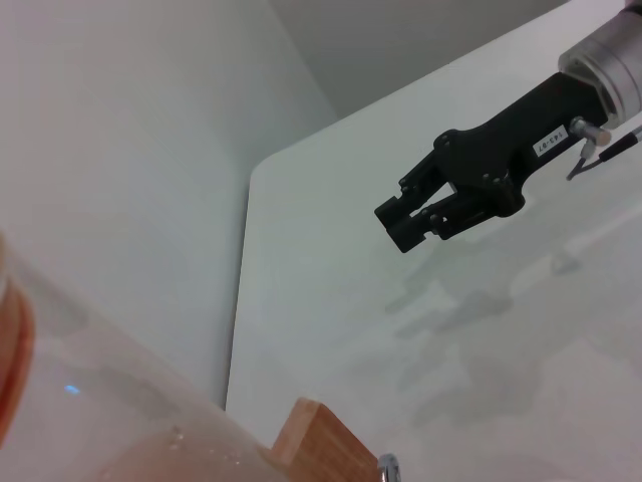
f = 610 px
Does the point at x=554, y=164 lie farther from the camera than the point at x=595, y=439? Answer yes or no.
Yes
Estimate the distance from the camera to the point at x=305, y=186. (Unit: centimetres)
60.3
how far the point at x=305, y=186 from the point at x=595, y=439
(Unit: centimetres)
36.2
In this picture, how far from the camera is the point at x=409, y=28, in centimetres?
94.9
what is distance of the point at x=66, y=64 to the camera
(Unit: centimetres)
46.9
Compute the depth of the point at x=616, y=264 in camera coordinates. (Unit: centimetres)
37.0
